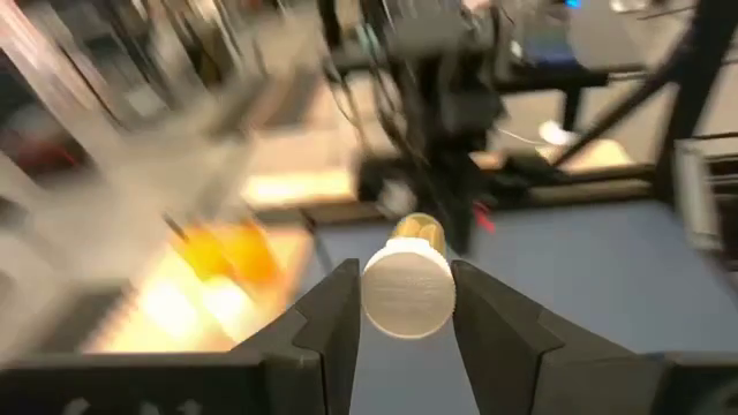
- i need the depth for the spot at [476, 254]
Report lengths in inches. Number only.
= 22.5
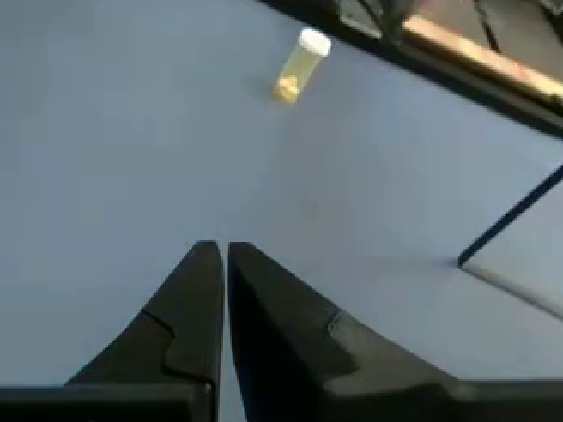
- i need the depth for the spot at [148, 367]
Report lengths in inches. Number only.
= 2.4
